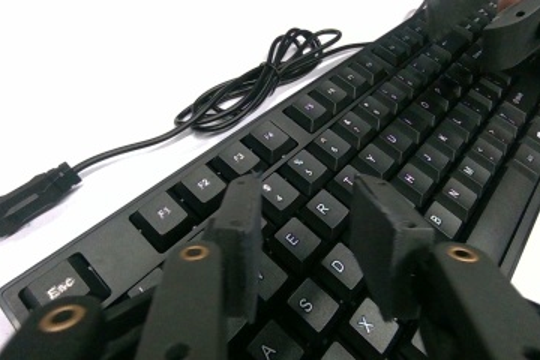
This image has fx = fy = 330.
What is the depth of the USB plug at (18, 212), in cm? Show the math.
Actual size ≈ 1.2 cm
Endpoints: (8, 195), (24, 222)
Size in the image = sqrt((24 - 8)^2 + (222 - 195)^2) = 31 px
Distance = focal length * actual size / size in the image = 330 * 1.2 / 31 = 12.8 cm
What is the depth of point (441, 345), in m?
0.060
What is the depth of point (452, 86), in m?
0.191
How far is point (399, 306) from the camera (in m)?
0.073
